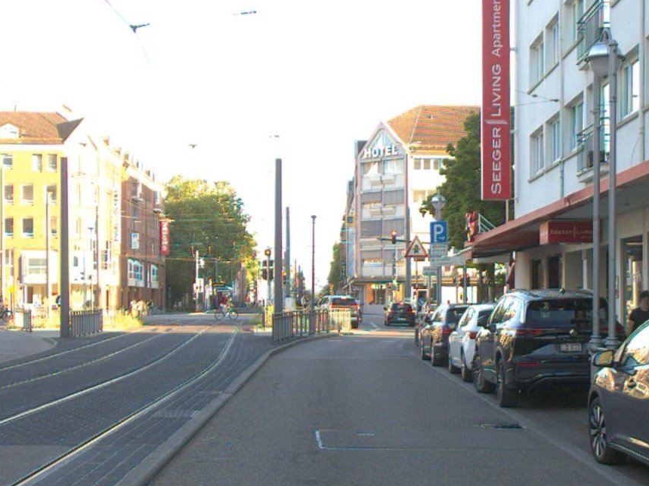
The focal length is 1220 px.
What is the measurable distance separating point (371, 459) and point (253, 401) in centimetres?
683

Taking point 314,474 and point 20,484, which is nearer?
point 20,484

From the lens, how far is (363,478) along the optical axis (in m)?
10.7

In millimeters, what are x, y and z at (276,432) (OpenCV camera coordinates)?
(-561, 2143, 14438)

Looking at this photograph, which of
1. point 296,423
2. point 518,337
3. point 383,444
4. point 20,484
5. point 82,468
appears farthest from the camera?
point 518,337

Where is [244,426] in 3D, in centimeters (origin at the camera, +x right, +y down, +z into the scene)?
(-99, 216, 1501)

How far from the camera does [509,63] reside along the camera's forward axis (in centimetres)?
4372

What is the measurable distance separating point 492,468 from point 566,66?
25.0 metres

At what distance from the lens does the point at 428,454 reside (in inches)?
487

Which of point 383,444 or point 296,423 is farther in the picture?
point 296,423

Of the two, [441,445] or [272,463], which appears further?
[441,445]

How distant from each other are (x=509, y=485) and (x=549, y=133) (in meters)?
28.8

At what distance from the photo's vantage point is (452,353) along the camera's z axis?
1026 inches

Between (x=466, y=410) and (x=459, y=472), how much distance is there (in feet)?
20.9

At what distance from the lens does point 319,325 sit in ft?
162

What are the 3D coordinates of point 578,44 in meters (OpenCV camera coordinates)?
(6.85, -5.10, 32.97)

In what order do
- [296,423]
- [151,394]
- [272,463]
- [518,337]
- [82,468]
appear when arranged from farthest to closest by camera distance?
[151,394] → [518,337] → [296,423] → [272,463] → [82,468]

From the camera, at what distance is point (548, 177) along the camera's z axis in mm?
37444

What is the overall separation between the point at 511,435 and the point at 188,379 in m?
10.2

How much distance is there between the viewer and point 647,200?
81.0ft

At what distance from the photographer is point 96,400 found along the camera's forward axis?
59.7ft

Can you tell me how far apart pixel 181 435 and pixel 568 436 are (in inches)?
173

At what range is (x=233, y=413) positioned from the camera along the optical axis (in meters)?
16.5
